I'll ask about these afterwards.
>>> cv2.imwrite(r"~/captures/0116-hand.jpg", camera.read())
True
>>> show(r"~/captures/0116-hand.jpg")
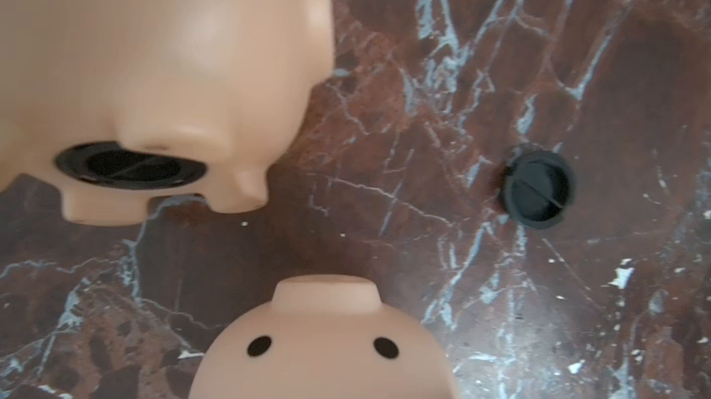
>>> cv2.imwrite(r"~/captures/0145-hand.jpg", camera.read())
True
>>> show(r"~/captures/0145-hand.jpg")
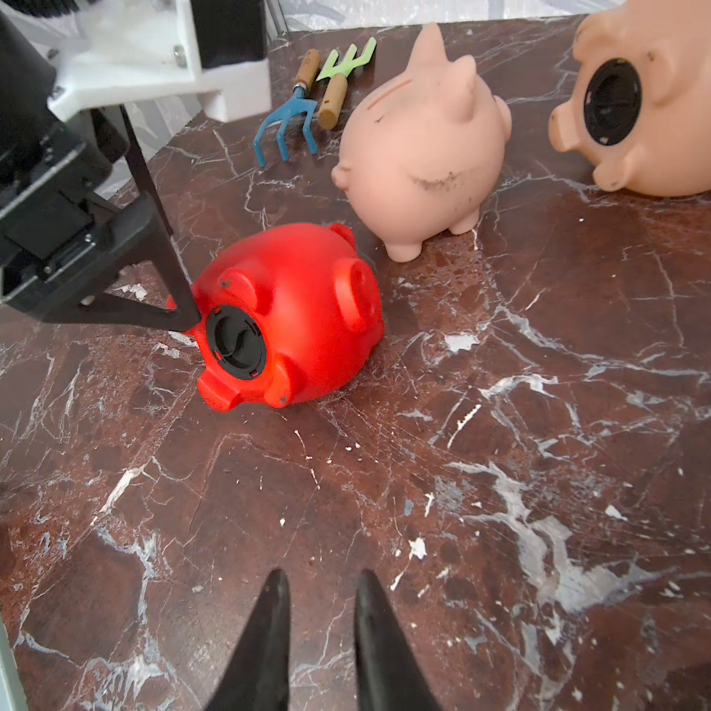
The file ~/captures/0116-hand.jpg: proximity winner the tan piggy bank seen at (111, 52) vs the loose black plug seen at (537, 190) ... tan piggy bank
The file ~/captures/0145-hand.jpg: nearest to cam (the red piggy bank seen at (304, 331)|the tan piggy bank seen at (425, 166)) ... red piggy bank
